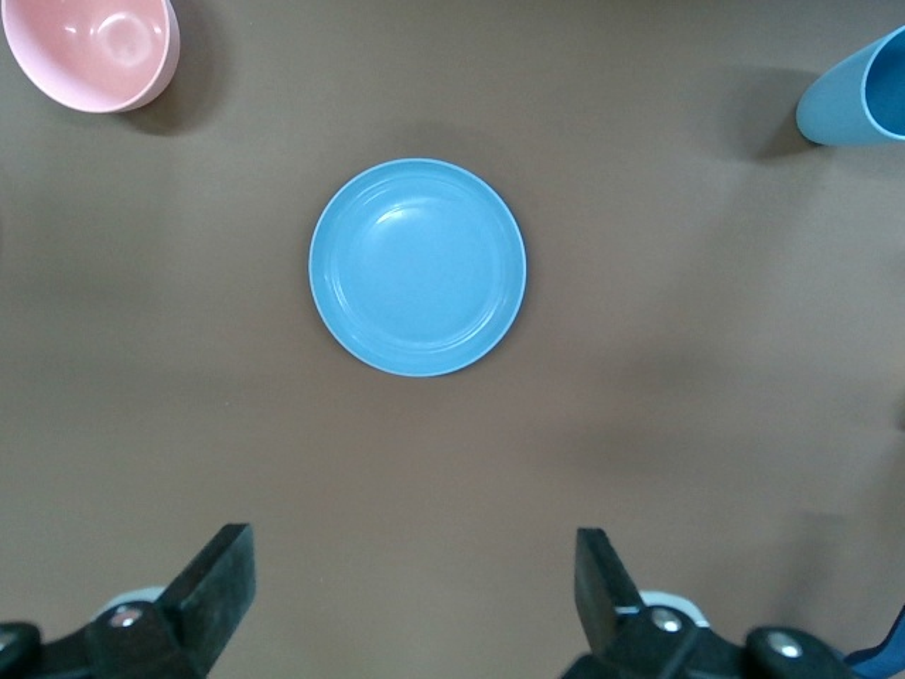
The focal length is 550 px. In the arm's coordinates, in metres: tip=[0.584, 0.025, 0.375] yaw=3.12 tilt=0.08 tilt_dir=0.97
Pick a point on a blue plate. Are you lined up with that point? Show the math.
Blue plate: at (416, 268)
Going straight down, the gripper lands at: (458, 333)
Gap right in the picture ≈ -0.039 m
Gap up in the picture ≈ 0.062 m
Picture right, in the arm's axes = (cos(yaw), sin(yaw)) = (cos(3.12), sin(3.12)) = (-1.000, 0.022)
Picture up, in the arm's axes = (-sin(yaw), cos(yaw)) = (-0.022, -1.000)
Move = gap right × picture right + gap up × picture up = -0.039 × (-1.000, 0.022) + 0.062 × (-0.022, -1.000) = (0.038, -0.063) m
Target = tip + move = (0.584, 0.025) + (0.038, -0.063) = (0.622, -0.038) m
Distance to move = √(0.038² + (-0.063)²) = 0.074 m
Lined up (within 0.02 m)? 0.074 ≥ 0.02, so no
